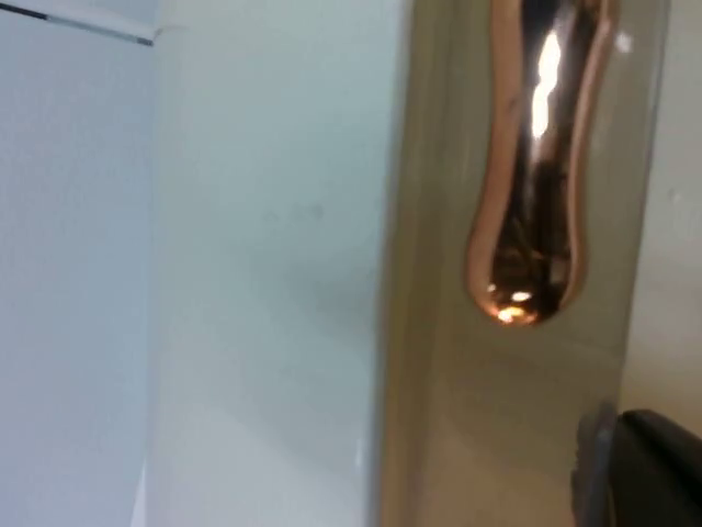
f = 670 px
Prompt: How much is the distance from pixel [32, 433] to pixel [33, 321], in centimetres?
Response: 8cm

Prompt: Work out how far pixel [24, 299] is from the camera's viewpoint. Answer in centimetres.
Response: Maybe 41cm.

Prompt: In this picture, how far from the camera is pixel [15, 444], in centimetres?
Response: Somewhere near 44cm.

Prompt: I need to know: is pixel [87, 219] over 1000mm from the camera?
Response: nope

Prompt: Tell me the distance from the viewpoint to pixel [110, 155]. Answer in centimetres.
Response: Maybe 43cm.

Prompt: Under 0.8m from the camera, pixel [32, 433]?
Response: yep

